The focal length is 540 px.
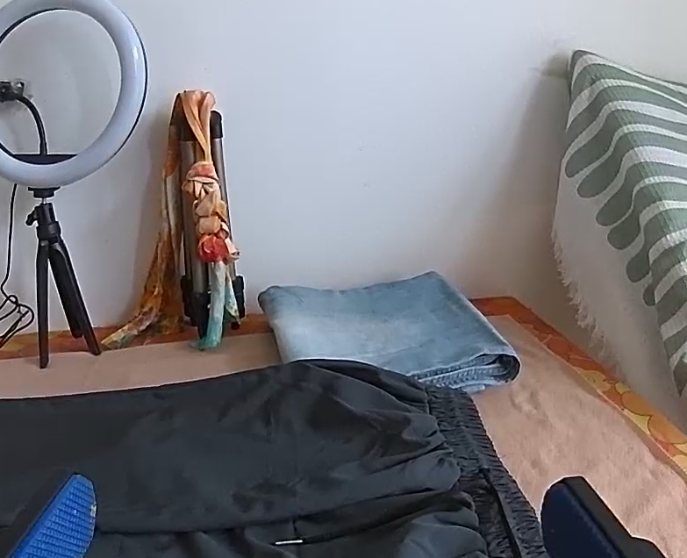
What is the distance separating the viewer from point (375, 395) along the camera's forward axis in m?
0.515

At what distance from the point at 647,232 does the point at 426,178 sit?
1.084 ft

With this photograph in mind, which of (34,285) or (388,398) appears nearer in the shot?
(388,398)

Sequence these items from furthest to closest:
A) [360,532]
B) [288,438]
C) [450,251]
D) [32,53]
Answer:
[450,251], [32,53], [288,438], [360,532]

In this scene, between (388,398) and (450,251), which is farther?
(450,251)

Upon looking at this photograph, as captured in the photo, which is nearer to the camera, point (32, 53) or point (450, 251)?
point (32, 53)

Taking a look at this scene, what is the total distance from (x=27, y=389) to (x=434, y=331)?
521 mm

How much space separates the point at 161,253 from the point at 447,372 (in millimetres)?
409

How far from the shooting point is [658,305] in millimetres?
613

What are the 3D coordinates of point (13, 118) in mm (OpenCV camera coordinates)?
(-459, -239, 636)

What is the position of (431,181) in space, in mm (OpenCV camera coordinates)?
(131, -147, 793)

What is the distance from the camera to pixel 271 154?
73.4cm

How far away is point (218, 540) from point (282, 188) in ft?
1.660

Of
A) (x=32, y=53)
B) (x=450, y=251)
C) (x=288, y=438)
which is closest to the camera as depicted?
(x=288, y=438)

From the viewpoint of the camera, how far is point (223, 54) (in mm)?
676

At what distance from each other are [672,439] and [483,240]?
1.443 ft

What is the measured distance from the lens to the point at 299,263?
0.789m

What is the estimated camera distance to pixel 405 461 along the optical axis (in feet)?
1.375

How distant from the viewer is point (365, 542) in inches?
13.94

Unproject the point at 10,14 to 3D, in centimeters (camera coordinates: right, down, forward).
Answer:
(-39.8, -33.6, 51.0)

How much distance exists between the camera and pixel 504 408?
1.868 feet

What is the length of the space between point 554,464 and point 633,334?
27.1 centimetres

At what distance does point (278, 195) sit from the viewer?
2.470 feet
